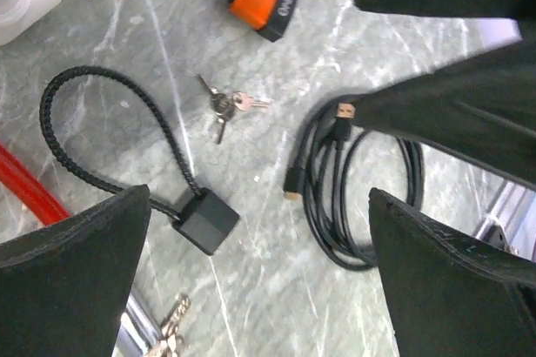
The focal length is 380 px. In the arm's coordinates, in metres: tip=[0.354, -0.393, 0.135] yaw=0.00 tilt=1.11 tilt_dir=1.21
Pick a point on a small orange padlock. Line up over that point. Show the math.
Small orange padlock: pixel (263, 0)
Where the gripper would land: (160, 192)
Offset right in the picture ≈ 0.057 m
Offset up in the picture ≈ 0.137 m
Picture right, in the arm's axes = (cos(yaw), sin(yaw)) = (cos(0.00), sin(0.00)) = (1.000, 0.000)
Picture up, in the arm's axes = (-sin(yaw), cos(yaw)) = (0.000, 1.000)
Move = offset right * picture right + offset up * picture up = 0.057 * (1.000, 0.000) + 0.137 * (0.000, 1.000) = (0.057, 0.137) m
Target = tip + move = (0.354, -0.393) + (0.057, 0.137) = (0.411, -0.256) m
Length of the move = sqrt(0.057^2 + 0.137^2) = 0.148 m
Lined up before the move (within 0.02 m)? 0.148 >= 0.02, so no
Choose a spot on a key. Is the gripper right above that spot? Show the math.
Key: pixel (245, 102)
Where the gripper would land: (160, 192)
Offset right in the picture ≈ 0.058 m
Offset up in the picture ≈ 0.067 m
Picture right, in the arm's axes = (cos(yaw), sin(yaw)) = (cos(0.00), sin(0.00)) = (1.000, 0.000)
Picture up, in the arm's axes = (-sin(yaw), cos(yaw)) = (0.000, 1.000)
Move = offset right * picture right + offset up * picture up = 0.058 * (1.000, 0.000) + 0.067 * (0.000, 1.000) = (0.058, 0.067) m
Target = tip + move = (0.354, -0.393) + (0.058, 0.067) = (0.412, -0.326) m
Length of the move = sqrt(0.058^2 + 0.067^2) = 0.089 m
Lined up (within 0.02 m)? 0.089 >= 0.02, so no
